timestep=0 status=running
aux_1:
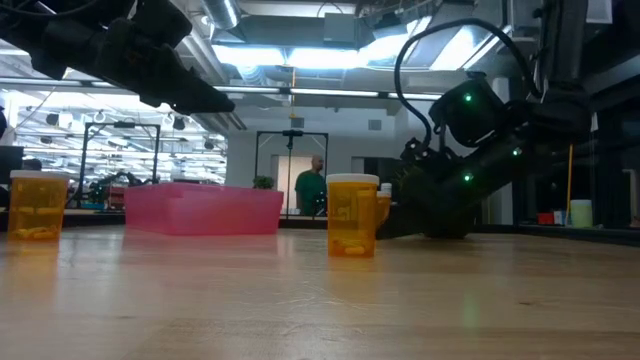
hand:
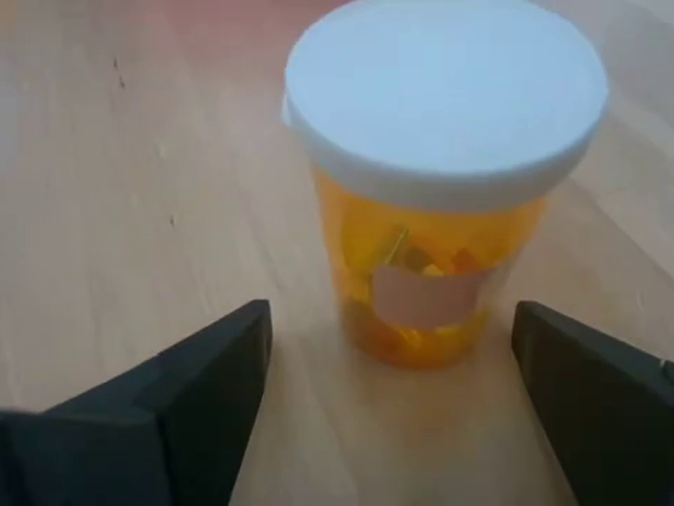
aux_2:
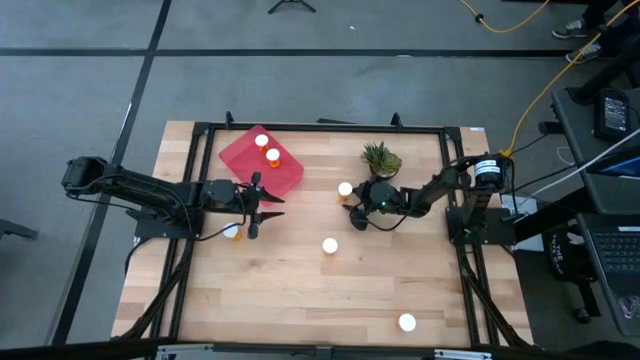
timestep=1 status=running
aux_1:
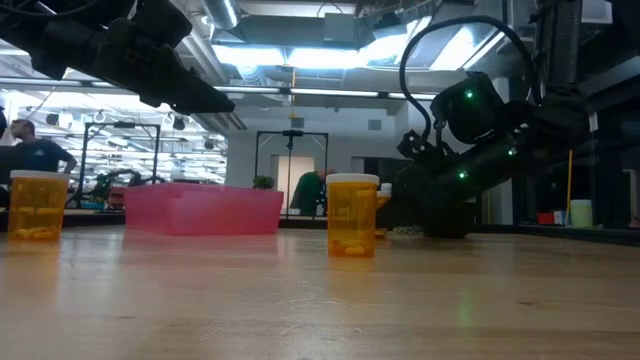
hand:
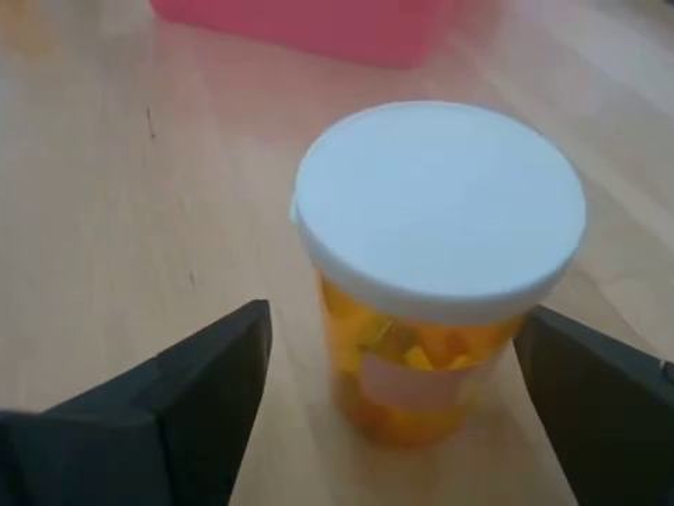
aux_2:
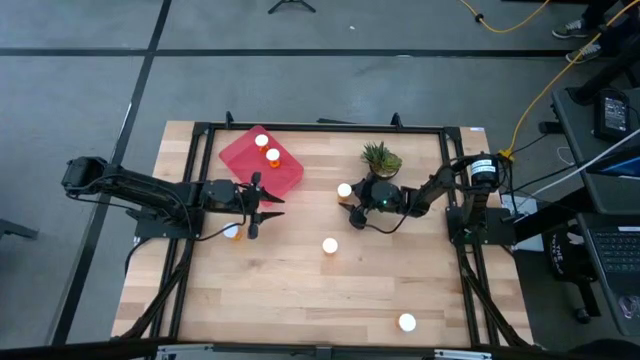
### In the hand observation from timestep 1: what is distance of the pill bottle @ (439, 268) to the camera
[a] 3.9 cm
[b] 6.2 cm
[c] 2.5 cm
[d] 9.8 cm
[b] 6.2 cm

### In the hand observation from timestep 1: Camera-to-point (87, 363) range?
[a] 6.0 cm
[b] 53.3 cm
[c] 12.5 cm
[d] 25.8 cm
[c] 12.5 cm

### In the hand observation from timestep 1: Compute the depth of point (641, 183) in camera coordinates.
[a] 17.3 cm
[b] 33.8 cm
[a] 17.3 cm

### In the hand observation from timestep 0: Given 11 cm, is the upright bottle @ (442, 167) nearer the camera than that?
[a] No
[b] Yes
[b] Yes

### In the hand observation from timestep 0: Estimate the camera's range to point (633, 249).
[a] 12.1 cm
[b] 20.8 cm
[a] 12.1 cm

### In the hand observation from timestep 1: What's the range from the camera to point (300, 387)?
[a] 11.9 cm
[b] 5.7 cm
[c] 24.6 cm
[a] 11.9 cm

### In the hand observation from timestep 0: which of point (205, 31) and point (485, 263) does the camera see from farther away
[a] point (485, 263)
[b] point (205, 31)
[b] point (205, 31)

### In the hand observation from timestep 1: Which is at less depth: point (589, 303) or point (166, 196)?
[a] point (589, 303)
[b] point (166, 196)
[a] point (589, 303)

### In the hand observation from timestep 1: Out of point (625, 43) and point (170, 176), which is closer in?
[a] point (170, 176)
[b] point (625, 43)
[a] point (170, 176)

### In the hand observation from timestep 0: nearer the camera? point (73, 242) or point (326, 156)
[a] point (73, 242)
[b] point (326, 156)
[b] point (326, 156)

